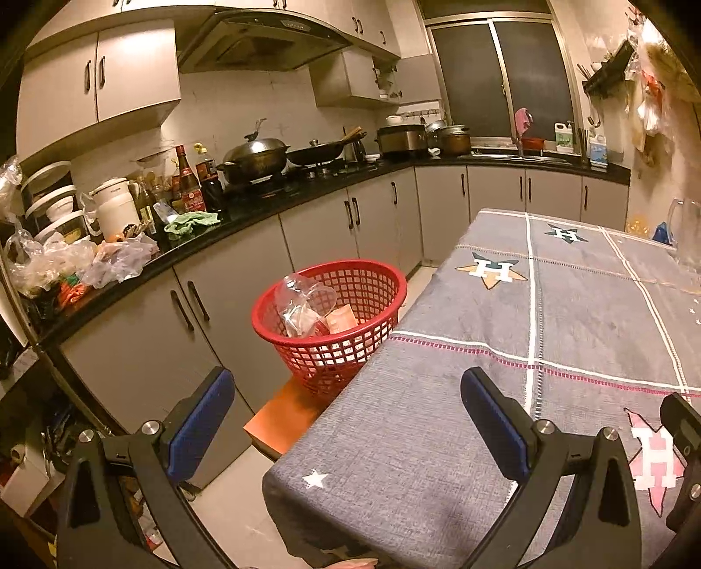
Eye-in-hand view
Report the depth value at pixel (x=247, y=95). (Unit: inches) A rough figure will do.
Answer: 44in.
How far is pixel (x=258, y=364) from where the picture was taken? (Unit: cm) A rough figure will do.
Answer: 88cm.
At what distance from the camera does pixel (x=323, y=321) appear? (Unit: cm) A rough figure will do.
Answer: 43cm.
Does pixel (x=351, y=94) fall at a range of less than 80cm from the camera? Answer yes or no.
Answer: No.
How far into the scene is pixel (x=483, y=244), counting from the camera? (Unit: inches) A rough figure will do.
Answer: 17in.
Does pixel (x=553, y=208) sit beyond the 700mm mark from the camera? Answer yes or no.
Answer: Yes.
